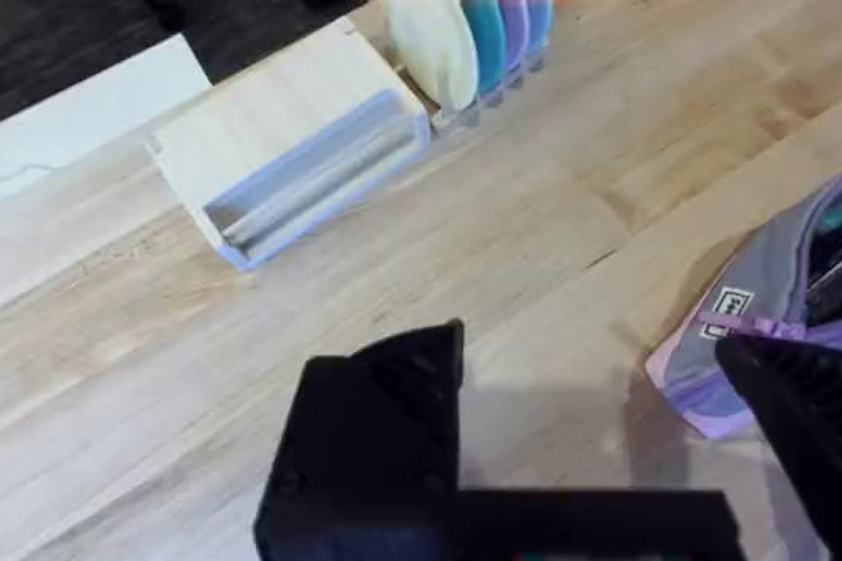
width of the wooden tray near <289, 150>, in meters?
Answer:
Roughly 0.128 m.
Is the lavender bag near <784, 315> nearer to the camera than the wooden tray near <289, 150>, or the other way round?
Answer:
The lavender bag.
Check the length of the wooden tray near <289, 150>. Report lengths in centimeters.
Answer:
Roughly 18.5 cm.
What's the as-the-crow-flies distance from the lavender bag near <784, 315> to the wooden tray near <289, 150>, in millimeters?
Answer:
Roughly 349 mm.
